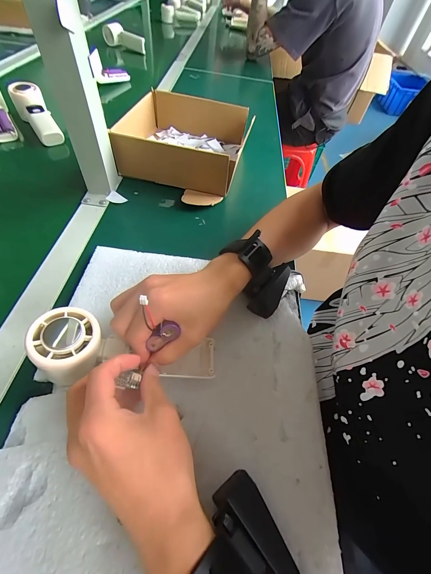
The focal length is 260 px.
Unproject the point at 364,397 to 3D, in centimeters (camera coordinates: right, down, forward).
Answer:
(12.9, 9.6, 22.4)

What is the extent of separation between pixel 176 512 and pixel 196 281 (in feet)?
0.558

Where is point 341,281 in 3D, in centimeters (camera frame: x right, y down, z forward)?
(50.9, -2.4, 104.3)

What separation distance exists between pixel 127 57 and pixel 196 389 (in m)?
1.201

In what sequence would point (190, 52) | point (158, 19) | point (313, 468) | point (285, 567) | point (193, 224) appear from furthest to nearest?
1. point (158, 19)
2. point (190, 52)
3. point (193, 224)
4. point (313, 468)
5. point (285, 567)

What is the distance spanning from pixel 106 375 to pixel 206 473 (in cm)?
12.2

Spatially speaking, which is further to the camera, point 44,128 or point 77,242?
point 44,128

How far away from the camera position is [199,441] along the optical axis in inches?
9.26

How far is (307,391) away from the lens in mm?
264

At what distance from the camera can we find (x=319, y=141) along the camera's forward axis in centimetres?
117.1

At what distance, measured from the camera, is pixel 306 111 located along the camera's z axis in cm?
107.2

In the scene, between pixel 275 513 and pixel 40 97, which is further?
pixel 40 97

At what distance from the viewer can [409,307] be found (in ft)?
0.689

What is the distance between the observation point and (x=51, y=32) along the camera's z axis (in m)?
0.273

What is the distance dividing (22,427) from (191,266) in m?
0.233

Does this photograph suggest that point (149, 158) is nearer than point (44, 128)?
Yes

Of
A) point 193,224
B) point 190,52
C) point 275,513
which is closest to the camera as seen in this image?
point 275,513

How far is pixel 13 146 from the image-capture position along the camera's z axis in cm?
51.7

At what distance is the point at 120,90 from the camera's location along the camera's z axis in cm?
74.6

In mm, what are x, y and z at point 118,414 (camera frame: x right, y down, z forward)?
(-65, 85, 172)

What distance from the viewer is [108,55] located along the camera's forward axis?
0.945 meters

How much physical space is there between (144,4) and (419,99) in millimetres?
2125

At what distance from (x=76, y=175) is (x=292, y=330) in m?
0.451
